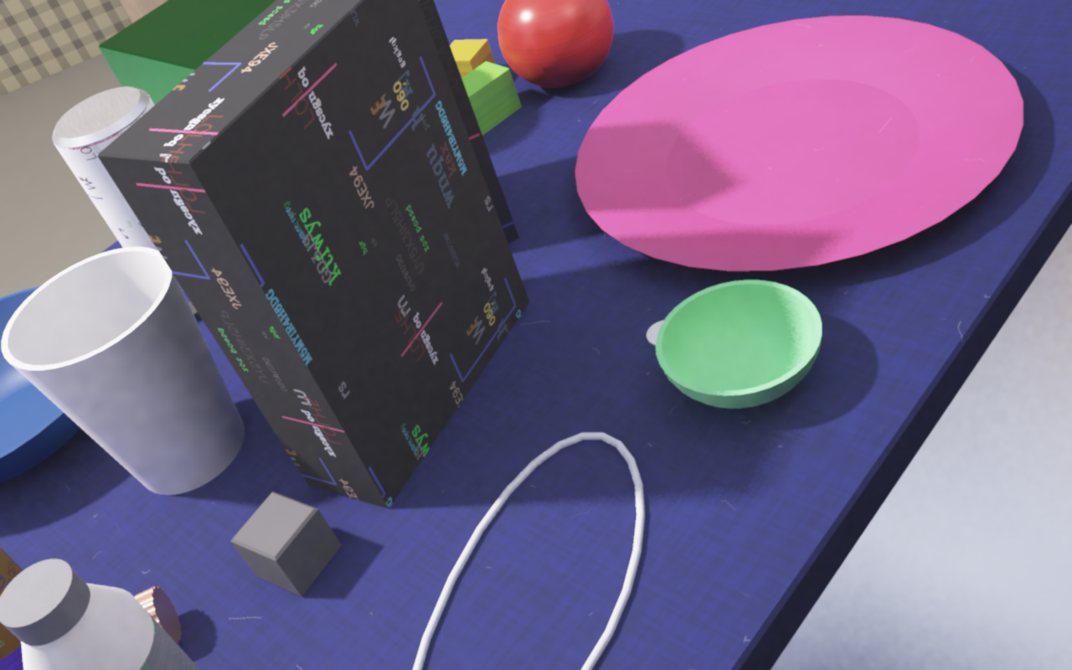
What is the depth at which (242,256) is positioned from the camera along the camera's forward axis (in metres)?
0.438

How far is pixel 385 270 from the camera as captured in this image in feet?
1.690

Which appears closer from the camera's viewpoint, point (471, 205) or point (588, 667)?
point (588, 667)

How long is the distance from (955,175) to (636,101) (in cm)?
22.5

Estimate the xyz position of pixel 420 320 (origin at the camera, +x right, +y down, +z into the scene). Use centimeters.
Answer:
(-5.7, -0.7, 54.4)

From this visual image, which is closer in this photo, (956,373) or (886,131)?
(956,373)

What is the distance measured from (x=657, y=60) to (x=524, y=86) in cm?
10.1

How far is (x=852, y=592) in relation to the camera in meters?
1.185

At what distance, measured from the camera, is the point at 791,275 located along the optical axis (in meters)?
0.589

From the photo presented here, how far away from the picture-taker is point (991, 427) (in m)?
1.292

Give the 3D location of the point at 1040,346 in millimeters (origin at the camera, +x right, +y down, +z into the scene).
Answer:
(630, 14, 1361)

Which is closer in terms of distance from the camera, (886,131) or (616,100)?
(886,131)

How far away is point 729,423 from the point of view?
52.4 centimetres

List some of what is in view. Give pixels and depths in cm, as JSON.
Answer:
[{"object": "cup", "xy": [136, 376], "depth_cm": 53.1}, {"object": "plate", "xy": [799, 143], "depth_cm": 66.7}]

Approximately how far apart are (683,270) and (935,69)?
8.39 inches

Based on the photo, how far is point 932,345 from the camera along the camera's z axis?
525 mm

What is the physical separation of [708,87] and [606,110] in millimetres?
70

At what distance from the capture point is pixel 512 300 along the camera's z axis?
2.018 feet
